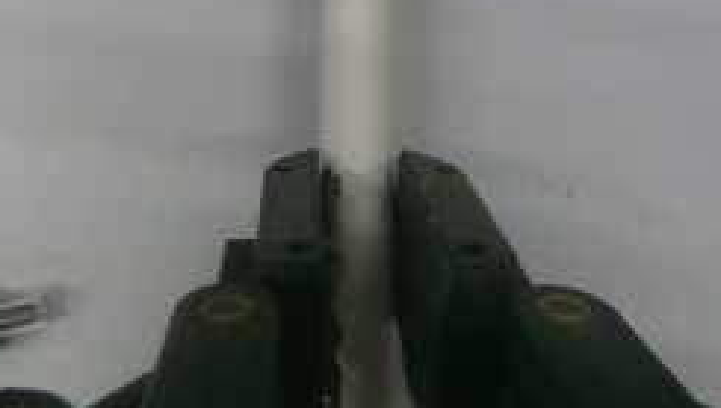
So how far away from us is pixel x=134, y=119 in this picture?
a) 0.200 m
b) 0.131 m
b)
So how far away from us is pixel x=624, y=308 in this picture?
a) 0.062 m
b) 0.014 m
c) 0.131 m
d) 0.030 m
c)
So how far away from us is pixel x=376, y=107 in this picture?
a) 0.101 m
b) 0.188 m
a)
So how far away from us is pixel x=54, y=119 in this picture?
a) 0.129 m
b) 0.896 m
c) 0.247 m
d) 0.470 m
a)
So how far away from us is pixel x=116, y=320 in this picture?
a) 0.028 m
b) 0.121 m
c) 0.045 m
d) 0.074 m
b)
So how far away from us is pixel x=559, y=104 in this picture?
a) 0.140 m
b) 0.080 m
a)
